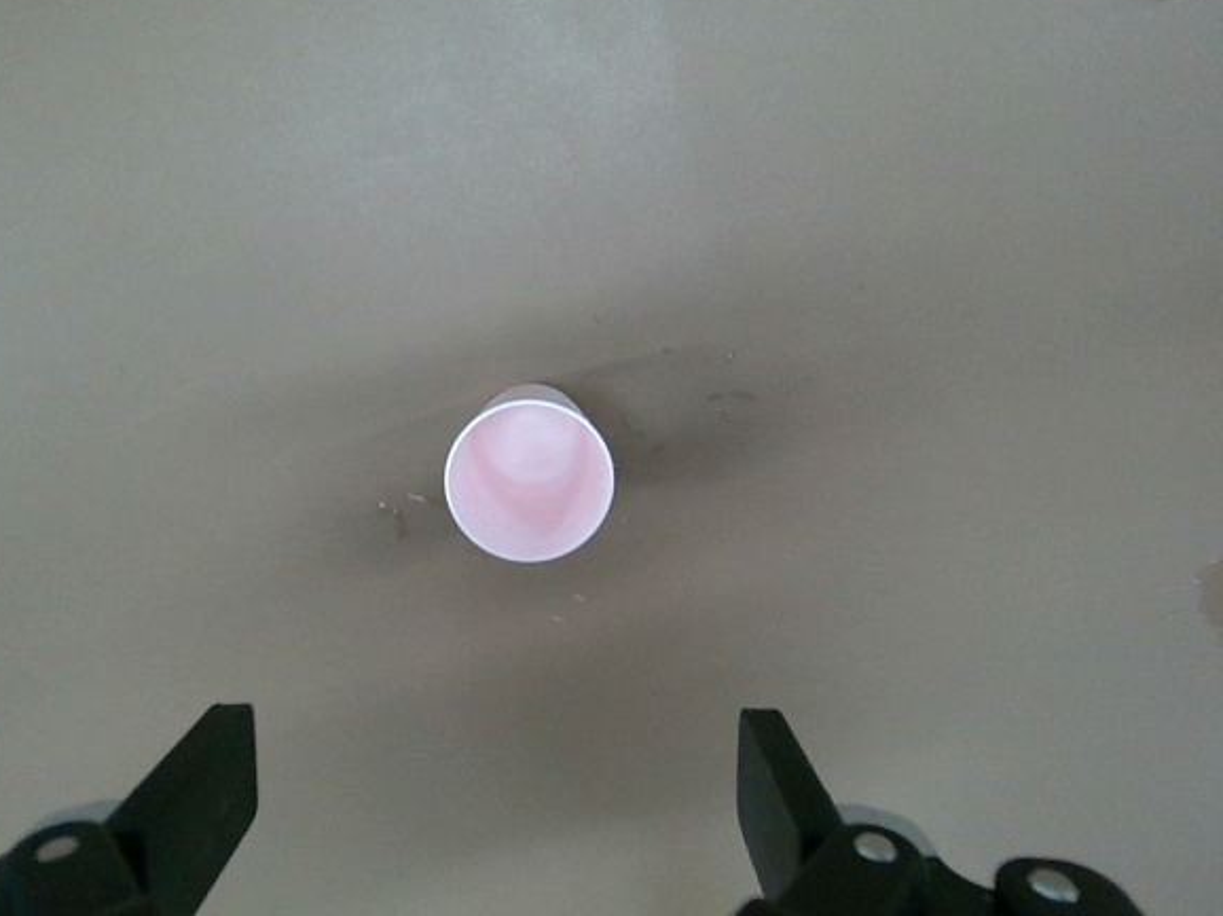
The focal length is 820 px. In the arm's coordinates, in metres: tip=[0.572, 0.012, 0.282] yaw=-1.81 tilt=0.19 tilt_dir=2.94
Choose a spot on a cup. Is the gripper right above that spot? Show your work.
Cup: at (530, 474)
Where the gripper would land: (528, 394)
Offset right in the picture ≈ 0.000 m
Offset up in the picture ≈ -0.047 m
Picture right, in the arm's axes = (cos(yaw), sin(yaw)) = (cos(-1.81), sin(-1.81)) = (-0.237, -0.972)
Picture up, in the arm's axes = (-sin(yaw), cos(yaw)) = (0.972, -0.237)
Move = offset right × picture right + offset up × picture up = 0.000 × (-0.237, -0.972) + (-0.047) × (0.972, -0.237) = (-0.046, 0.011) m
Target = tip + move = (0.572, 0.012) + (-0.046, 0.011) = (0.526, 0.023) m
Distance to move = √((-0.046)² + 0.011²) = 0.047 m
Lined up (within 0.02 m)? 0.047 ≥ 0.02, so no
